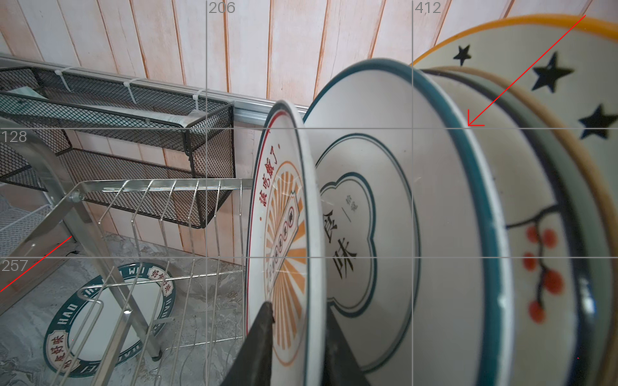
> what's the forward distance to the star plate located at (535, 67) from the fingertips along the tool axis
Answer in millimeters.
about 49 mm
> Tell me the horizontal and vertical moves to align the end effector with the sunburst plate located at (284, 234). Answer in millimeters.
9 mm to the left / 5 mm up
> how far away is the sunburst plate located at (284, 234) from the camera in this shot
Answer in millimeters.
about 135 mm
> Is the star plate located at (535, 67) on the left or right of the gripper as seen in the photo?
right
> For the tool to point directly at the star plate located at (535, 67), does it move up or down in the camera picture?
up
